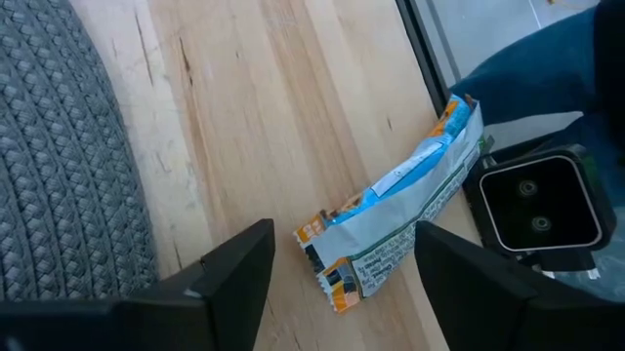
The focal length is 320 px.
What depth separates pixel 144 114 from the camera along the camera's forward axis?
0.294 ft

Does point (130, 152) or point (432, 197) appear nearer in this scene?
point (130, 152)

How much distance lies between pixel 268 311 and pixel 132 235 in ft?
0.145

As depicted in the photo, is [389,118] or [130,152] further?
[389,118]

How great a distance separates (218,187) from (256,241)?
2.1 cm

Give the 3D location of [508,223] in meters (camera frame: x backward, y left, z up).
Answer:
(-0.161, -0.099, -0.023)

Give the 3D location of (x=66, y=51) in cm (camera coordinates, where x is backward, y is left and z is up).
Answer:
(-8.1, 6.4, 3.3)

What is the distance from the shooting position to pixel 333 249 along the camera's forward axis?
108 mm

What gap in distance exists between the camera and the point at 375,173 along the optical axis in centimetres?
13.1

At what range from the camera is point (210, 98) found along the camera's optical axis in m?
0.101

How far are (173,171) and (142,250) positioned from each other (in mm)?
23

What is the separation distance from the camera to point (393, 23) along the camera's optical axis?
0.159 meters

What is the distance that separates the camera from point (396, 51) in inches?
6.15

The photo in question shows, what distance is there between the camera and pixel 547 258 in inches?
6.43

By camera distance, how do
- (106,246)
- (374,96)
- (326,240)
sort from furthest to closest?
(374,96) → (326,240) → (106,246)

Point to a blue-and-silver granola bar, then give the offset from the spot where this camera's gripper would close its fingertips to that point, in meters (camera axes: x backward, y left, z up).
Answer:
(400,211), offset (-0.007, -0.022, 0.007)

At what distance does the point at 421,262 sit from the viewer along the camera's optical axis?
9.8cm
